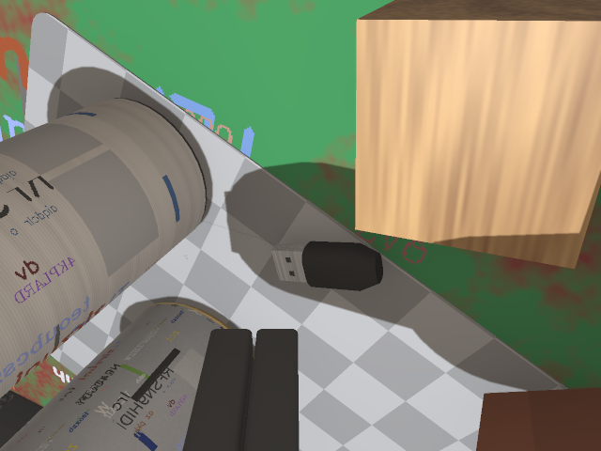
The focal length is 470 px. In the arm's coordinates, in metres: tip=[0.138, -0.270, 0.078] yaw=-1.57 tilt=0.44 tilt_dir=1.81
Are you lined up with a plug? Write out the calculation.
Plug: pixel (329, 264)
Where the gripper would land: (309, 280)
Gap right in the picture ~ 0.007 m
Gap up in the picture ~ 0.011 m
Picture right, in the arm's axes = (cos(yaw), sin(yaw)) = (cos(-1.57), sin(-1.57)) = (0.001, -1.000)
Picture up, in the arm's axes = (-sin(yaw), cos(yaw)) = (1.000, 0.001)
Move = gap right * picture right + gap up * picture up = 0.007 * (0.001, -1.000) + 0.011 * (1.000, 0.001) = (0.011, -0.007) m
New position = tip + move = (0.138, -0.270) + (0.011, -0.007) = (0.149, -0.277) m
Length of the move = sqrt(0.011**2 + (-0.007)**2) = 0.013 m
Lined up (within 0.02 m)? 0.013 < 0.02, so yes
